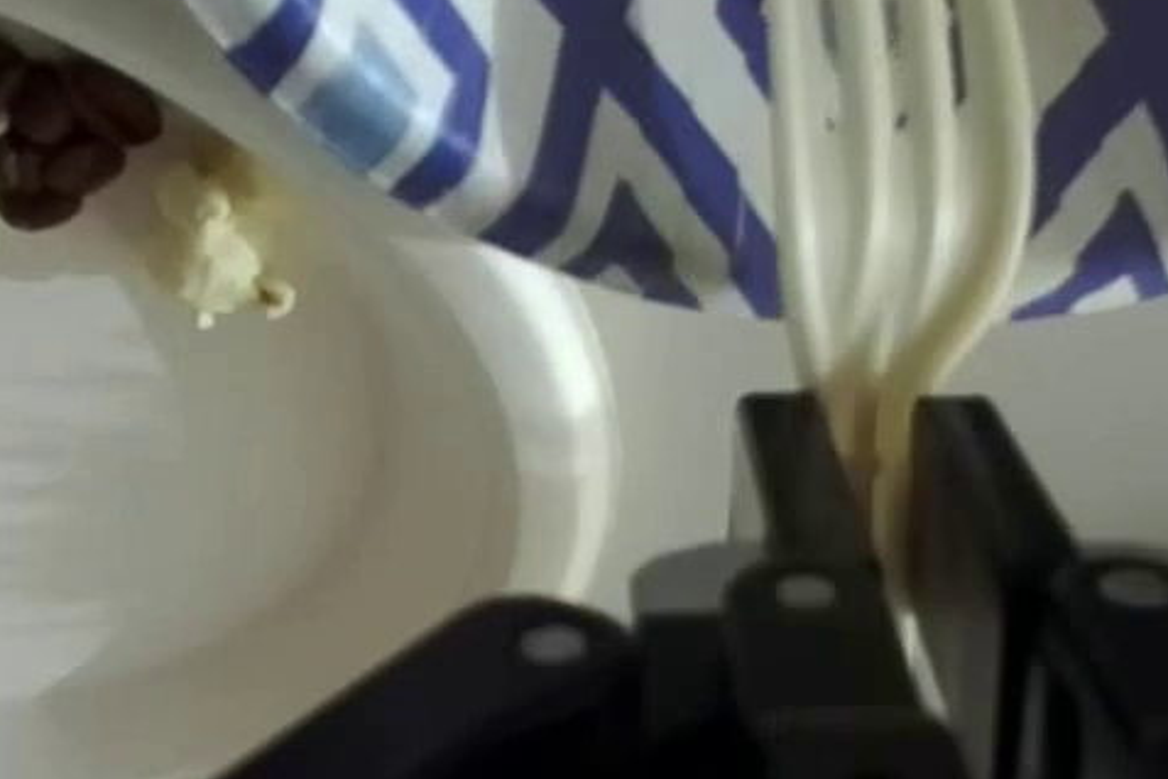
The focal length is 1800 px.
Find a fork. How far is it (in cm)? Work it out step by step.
Position in the image: (904, 199)
Opposite edges: (779, 211), (1030, 196)
Size in the image = sqrt((1030 - 779)**2 + (211 - 196)**2) = 251 px
Real size ~ 2.3 cm
Depth = focal length * real size / size in the image = 1800 * 2.3 / 251 = 16.5 cm
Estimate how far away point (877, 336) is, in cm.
16.7
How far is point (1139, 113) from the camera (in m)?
0.18
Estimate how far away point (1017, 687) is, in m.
0.14
